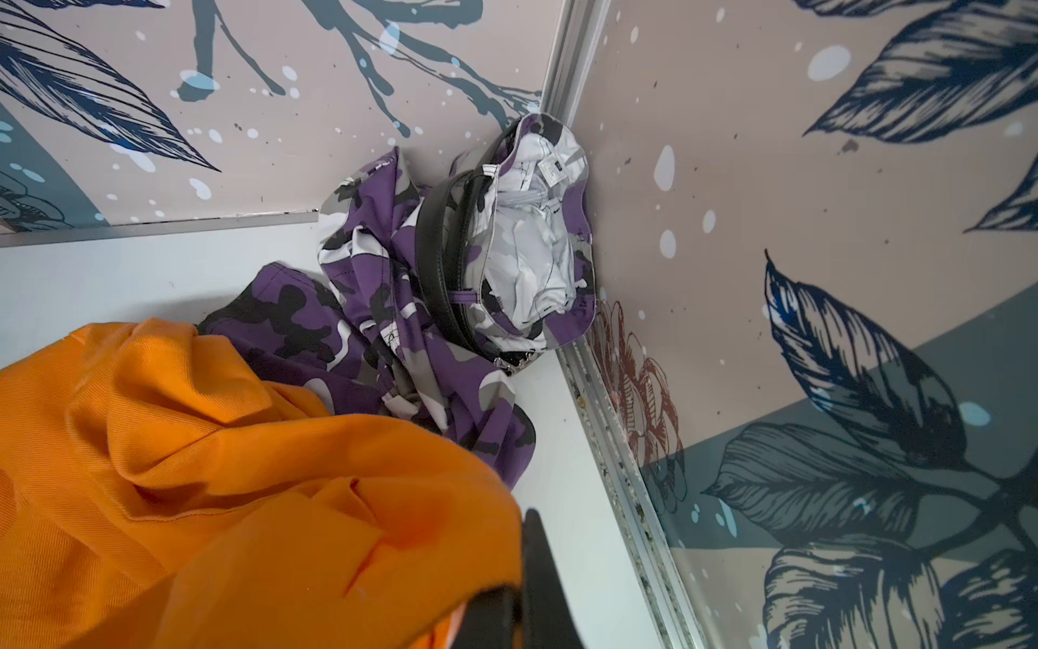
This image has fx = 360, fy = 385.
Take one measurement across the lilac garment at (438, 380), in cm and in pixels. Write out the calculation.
Physical span ≈ 29.4 cm
Edges: (320, 262), (525, 468)
Span in the image = √((525 - 320)² + (468 - 262)²) = 291 px
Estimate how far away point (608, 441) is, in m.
0.458
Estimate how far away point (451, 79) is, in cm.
45.2
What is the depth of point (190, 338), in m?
0.264
